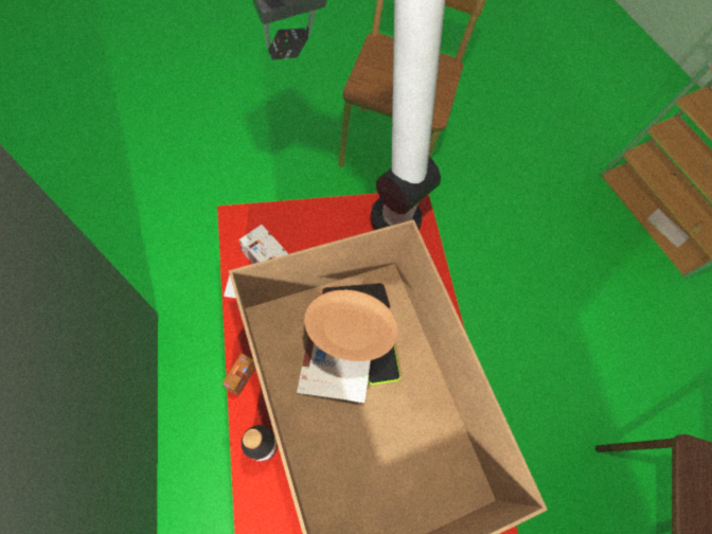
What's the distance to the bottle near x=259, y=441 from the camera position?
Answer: 0.768m
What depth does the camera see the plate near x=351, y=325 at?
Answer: 0.993m
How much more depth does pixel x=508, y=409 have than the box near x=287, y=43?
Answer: 0.776m
